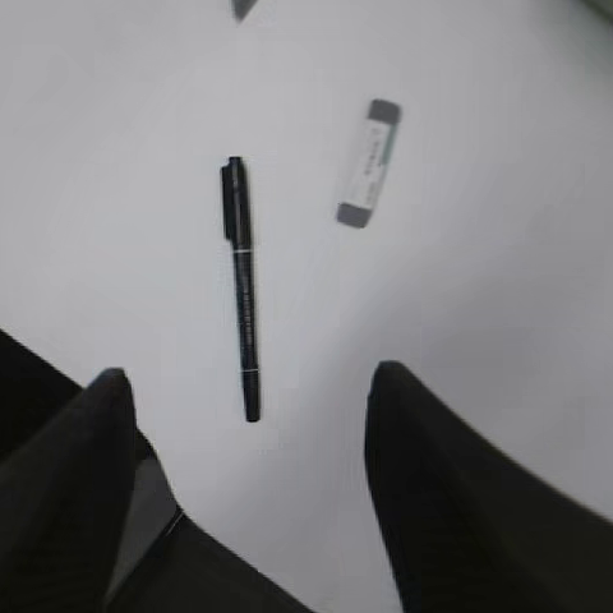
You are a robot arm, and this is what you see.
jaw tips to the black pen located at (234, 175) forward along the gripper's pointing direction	20.9 centimeters
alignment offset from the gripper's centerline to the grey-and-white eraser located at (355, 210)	right 5.4 centimeters, then down 2.3 centimeters
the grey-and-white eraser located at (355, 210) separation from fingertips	20.6 centimeters
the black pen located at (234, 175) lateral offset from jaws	left 0.6 centimeters
